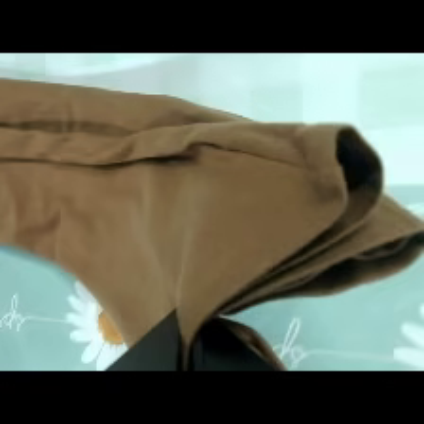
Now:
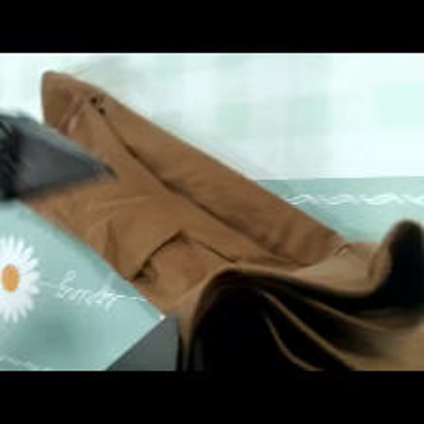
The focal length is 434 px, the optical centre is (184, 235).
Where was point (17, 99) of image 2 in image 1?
out of view
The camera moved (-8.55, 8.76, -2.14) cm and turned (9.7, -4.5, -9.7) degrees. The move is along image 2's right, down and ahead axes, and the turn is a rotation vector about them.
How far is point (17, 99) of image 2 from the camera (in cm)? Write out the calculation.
In image 1: out of view, so can't triangulate
Depth by eye ≈ 61.6 cm
